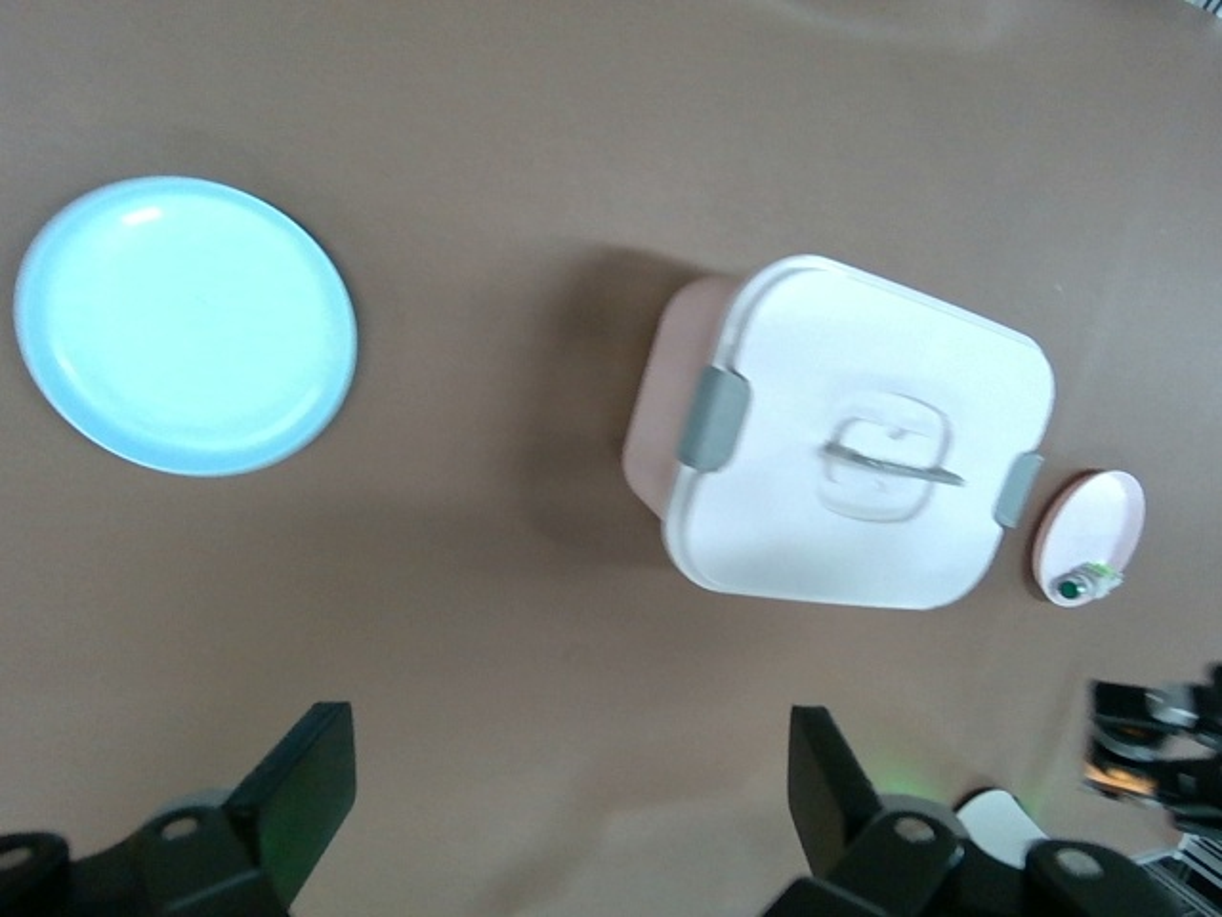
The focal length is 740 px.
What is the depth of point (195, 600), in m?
0.525
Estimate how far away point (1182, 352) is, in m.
0.906
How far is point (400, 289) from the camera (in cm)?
51.8
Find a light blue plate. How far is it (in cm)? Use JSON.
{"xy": [188, 325], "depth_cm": 47.0}
